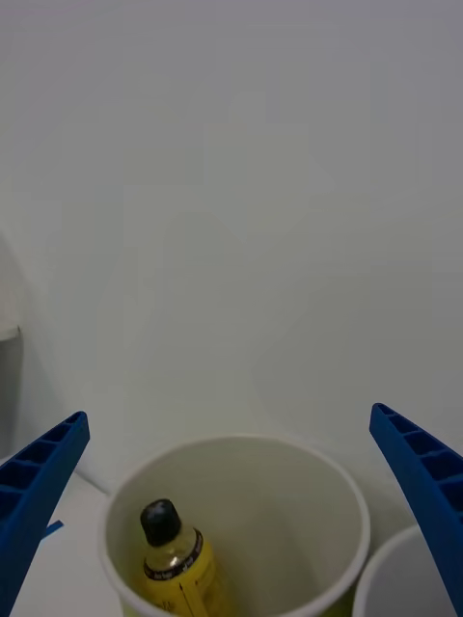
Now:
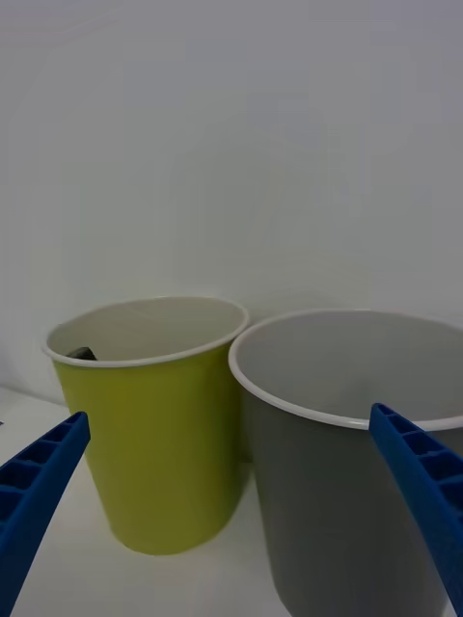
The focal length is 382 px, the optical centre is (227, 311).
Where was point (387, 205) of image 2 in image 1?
out of view
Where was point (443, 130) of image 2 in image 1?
out of view
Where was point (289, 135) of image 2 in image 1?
[446, 282]
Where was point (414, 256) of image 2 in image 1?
out of view
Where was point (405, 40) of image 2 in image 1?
out of view
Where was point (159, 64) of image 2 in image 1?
[268, 173]
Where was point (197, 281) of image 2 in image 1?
[293, 429]
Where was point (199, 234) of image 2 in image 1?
[301, 378]
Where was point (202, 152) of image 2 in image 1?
[314, 283]
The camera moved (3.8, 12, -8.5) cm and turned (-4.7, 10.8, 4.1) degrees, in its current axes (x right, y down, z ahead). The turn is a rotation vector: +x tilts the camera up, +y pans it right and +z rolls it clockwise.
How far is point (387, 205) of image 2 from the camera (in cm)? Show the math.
Match in image 1: out of view, so can't triangulate
Depth by eye ≈ 34.8 cm
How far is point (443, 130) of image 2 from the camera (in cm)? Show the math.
Match in image 1: out of view, so can't triangulate
Depth by eye ≈ 31.3 cm
